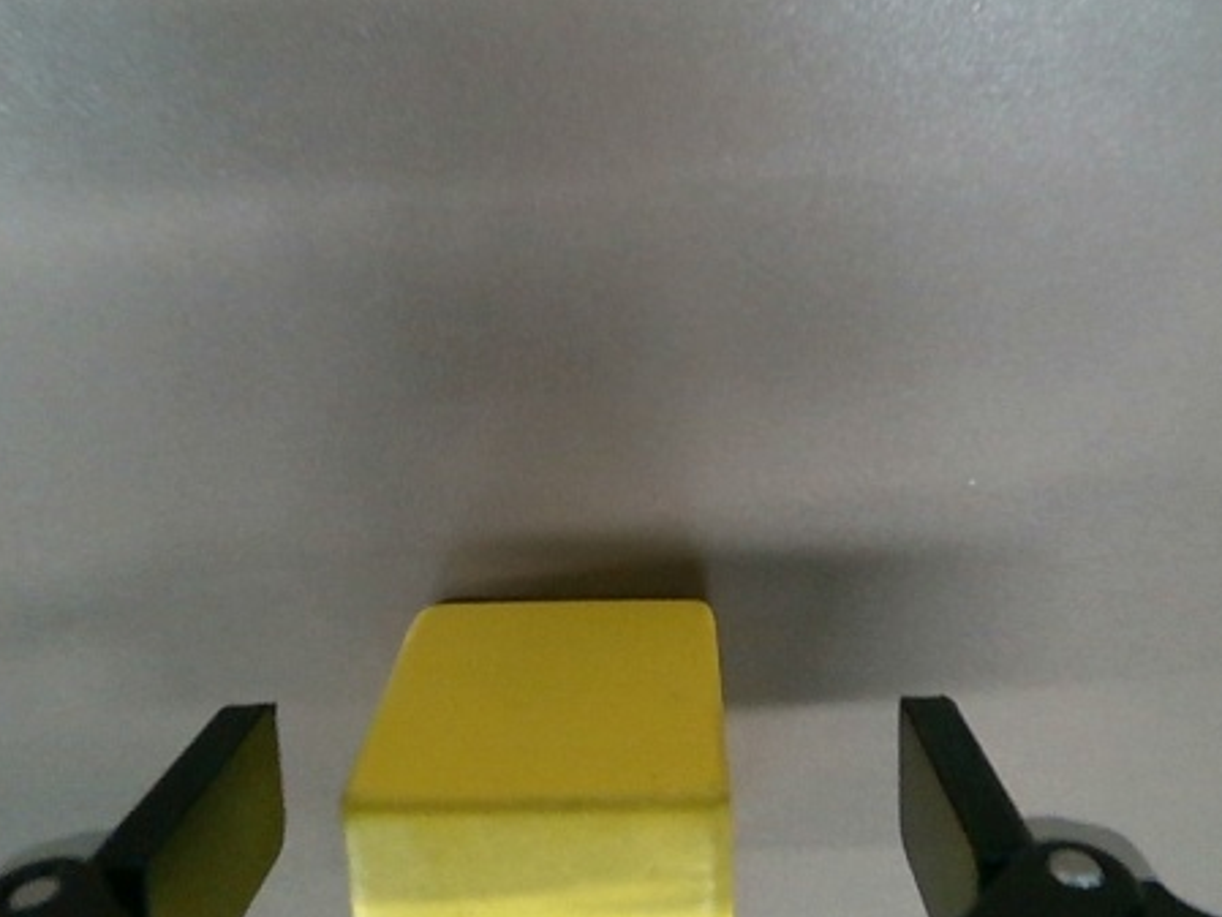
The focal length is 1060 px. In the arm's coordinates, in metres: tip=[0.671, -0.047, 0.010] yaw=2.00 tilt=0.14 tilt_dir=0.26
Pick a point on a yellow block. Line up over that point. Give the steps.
Yellow block: at (545, 795)
Where the gripper would land: (590, 719)
Error right in the image ≈ -0.004 m
Error up in the image ≈ 0.011 m (measured parallel to the ground, though from here the point appears below the landing spot)
Image right, in the arm's axes = (cos(yaw), sin(yaw)) = (cos(2.00), sin(2.00)) = (-0.416, 0.909)
Image up, in the arm's axes = (-sin(yaw), cos(yaw)) = (-0.909, -0.416)
Move = error right · image right + error up · image up = -0.004 · (-0.416, 0.909) + 0.011 · (-0.909, -0.416) = (-0.008, -0.008) m
Target = tip + move = (0.671, -0.047) + (-0.008, -0.008) = (0.663, -0.055) m
Distance to move = √((-0.008)² + (-0.008)²) = 0.011 m
Lined up already (within 0.02 m)? 0.011 < 0.02, so yes
